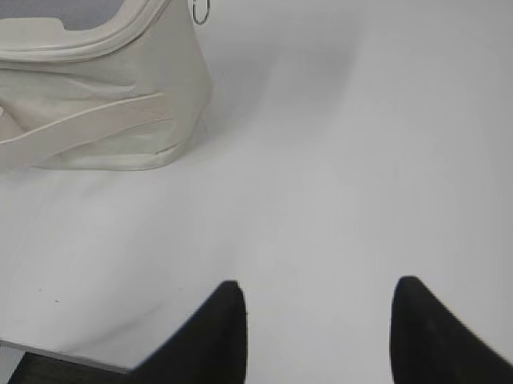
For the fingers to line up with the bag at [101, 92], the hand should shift 164 millimeters to the left.
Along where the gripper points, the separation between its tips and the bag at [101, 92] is 299 millimeters.
